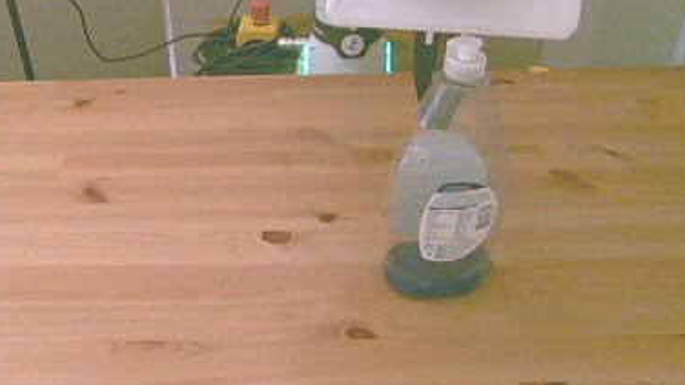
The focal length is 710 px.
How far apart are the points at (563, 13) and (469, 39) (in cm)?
7.2
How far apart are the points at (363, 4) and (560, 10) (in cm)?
15.1
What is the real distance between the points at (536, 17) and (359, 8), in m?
0.137
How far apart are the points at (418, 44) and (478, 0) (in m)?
0.058
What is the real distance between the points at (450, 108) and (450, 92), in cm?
1.4
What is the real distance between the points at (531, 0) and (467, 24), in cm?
5.0
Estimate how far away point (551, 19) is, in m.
0.559
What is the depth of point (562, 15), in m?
0.556
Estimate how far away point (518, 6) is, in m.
0.560
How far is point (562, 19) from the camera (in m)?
0.557
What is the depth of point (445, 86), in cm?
59.9
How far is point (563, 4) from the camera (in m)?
0.554
